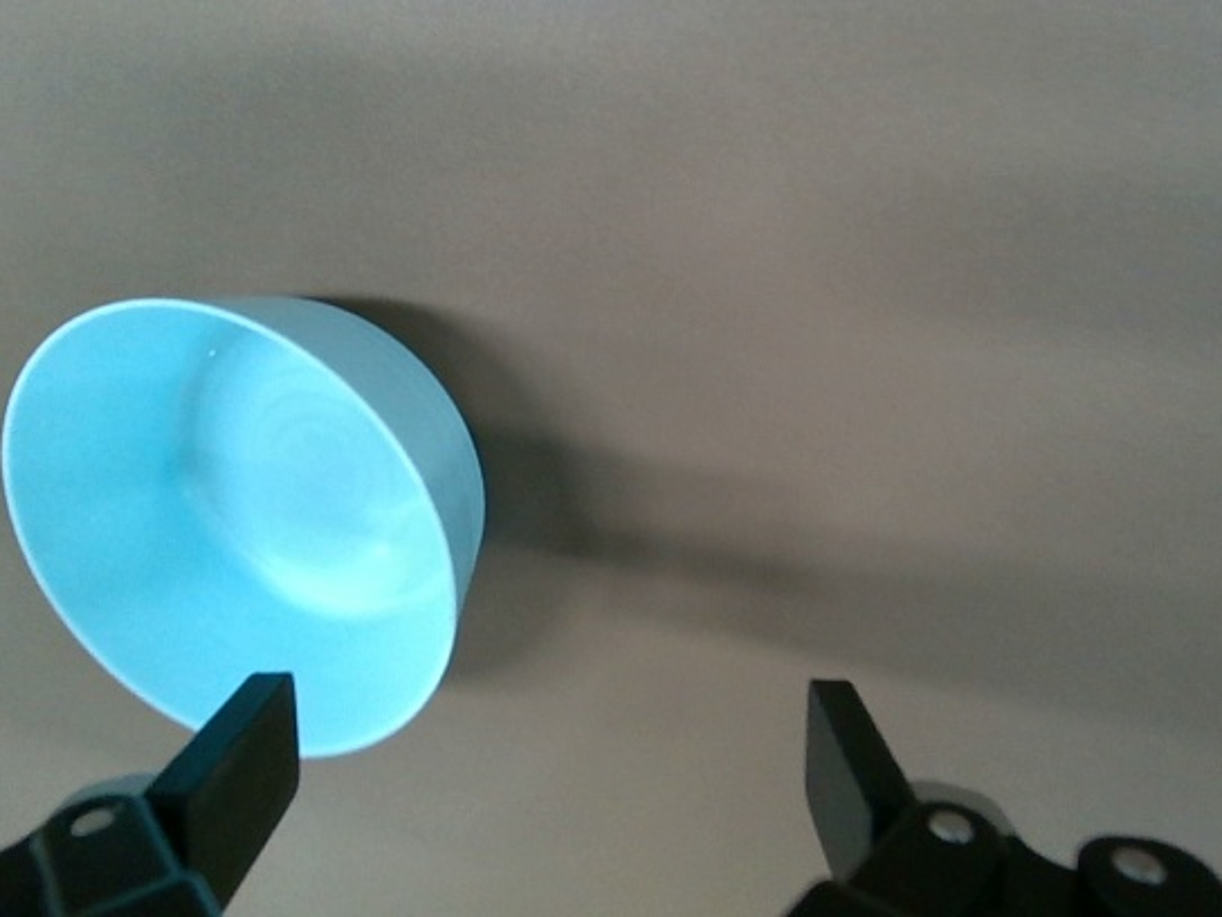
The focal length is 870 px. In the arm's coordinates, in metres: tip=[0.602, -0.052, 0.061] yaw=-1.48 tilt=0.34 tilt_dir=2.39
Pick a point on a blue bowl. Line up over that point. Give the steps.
Blue bowl: pixel (230, 513)
Where the gripper would land: (635, 533)
Gap right in the picture ~ -0.119 m
Gap up in the picture ~ -0.007 m, after correcting for the viewing angle (in raw pixels, the point is above the landing spot)
Picture right, in the arm's axes = (cos(yaw), sin(yaw)) = (cos(-1.48), sin(-1.48)) = (0.091, -0.996)
Picture up, in the arm's axes = (-sin(yaw), cos(yaw)) = (0.996, 0.091)
Move = gap right * picture right + gap up * picture up = -0.119 * (0.091, -0.996) + (-0.007) * (0.996, 0.091) = (-0.018, 0.118) m
Goal = tip + move = (0.602, -0.052) + (-0.018, 0.118) = (0.584, 0.066) m
Length of the move = sqrt((-0.018)**2 + 0.118**2) = 0.119 m
Lined up already (within 0.02 m)? 0.119 >= 0.02, so no
